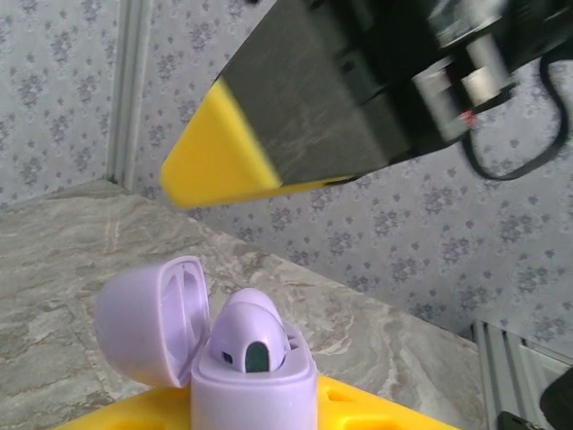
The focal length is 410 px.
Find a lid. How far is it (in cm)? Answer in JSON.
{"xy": [151, 318], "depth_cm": 5.9}
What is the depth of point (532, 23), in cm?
12.7
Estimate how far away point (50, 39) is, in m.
0.609
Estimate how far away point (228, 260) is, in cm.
63.7
